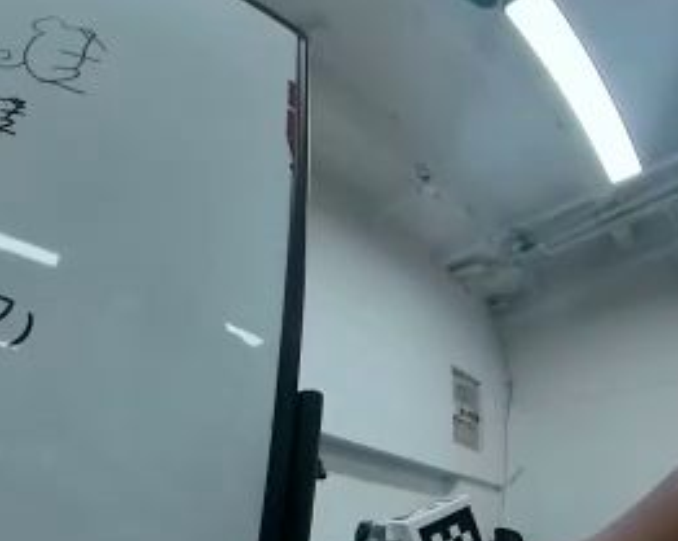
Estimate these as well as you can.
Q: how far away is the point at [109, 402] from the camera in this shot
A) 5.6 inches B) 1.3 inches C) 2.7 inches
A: A) 5.6 inches
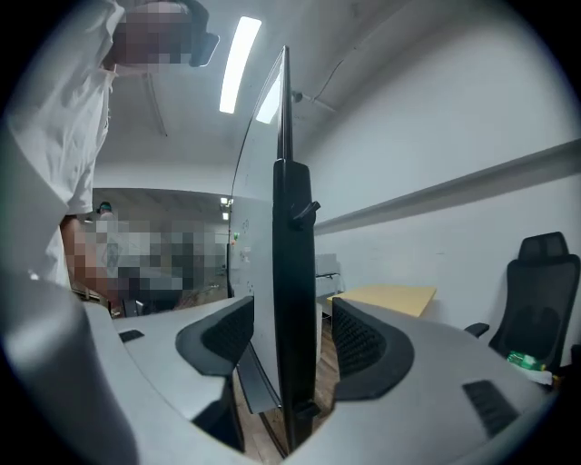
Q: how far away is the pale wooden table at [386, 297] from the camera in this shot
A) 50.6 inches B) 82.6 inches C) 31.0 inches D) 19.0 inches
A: C) 31.0 inches
